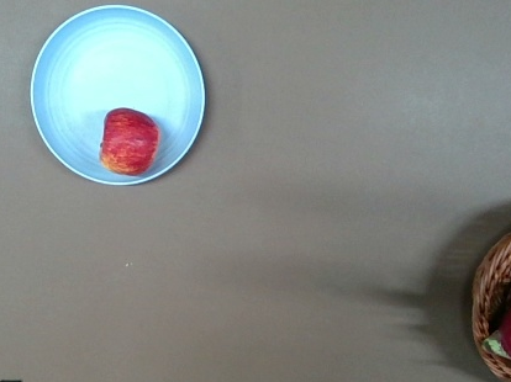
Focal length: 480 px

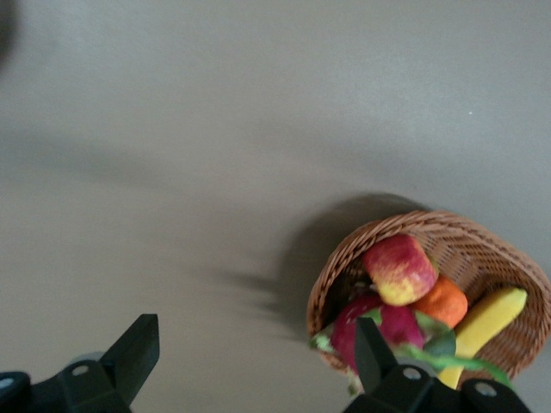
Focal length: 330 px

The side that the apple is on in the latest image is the right.
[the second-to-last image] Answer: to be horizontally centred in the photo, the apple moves right.
